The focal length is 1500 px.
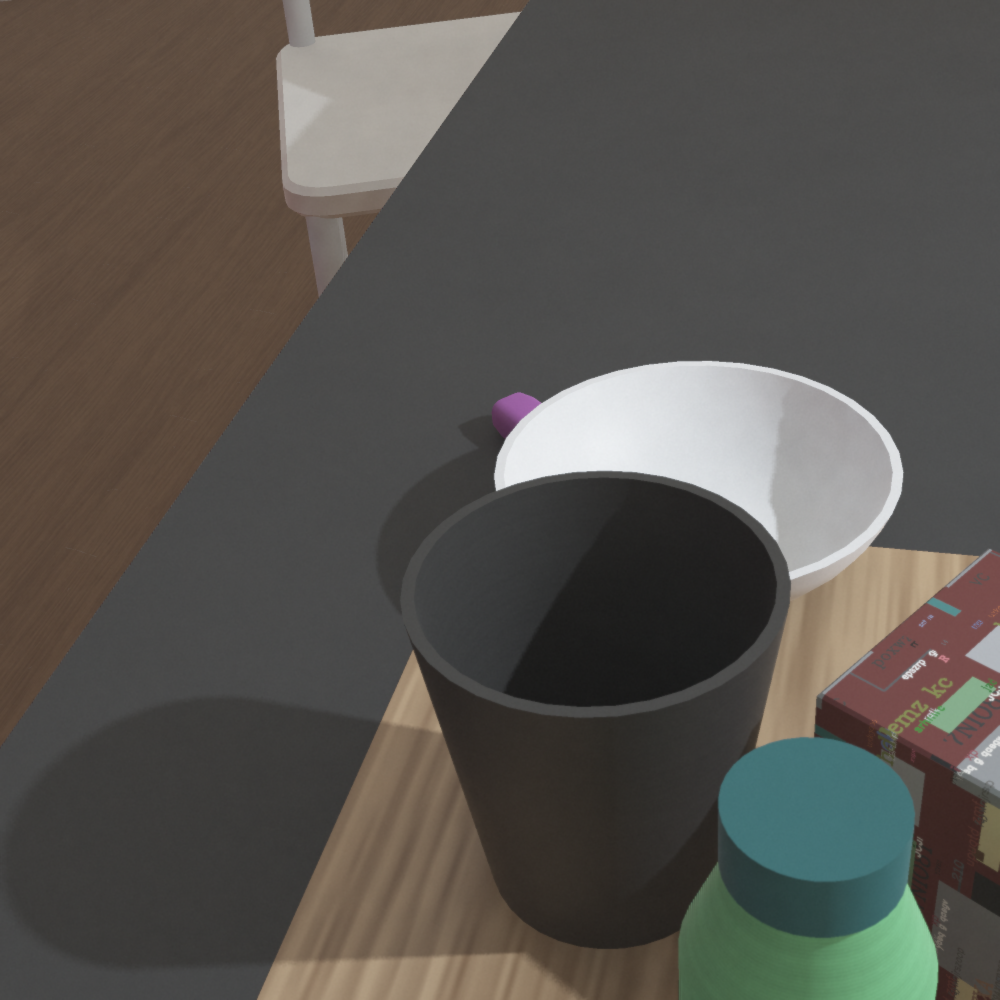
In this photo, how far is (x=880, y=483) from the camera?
454mm

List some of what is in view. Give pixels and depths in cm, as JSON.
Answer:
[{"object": "cup", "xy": [595, 633], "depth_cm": 38.1}]

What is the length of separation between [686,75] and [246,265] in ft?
4.929

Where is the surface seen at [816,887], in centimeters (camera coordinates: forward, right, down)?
(22.3, 4.7, 5.8)

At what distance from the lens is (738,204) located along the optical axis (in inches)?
26.82

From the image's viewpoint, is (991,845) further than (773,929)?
Yes

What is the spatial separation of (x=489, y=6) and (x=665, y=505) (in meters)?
2.968

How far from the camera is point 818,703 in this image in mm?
318

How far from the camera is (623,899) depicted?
1.119 ft

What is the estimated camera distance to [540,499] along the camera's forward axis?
0.362 metres

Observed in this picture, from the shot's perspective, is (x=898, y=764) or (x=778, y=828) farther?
(x=898, y=764)

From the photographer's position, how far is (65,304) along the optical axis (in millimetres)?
2179

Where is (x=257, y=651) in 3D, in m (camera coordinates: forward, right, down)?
(0.455, -0.073, 0.046)

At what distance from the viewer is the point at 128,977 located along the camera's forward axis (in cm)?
36.1

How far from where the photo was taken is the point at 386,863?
38.3cm

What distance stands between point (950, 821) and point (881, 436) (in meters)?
0.181

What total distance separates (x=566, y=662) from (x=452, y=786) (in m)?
0.050

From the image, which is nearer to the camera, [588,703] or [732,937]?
[732,937]
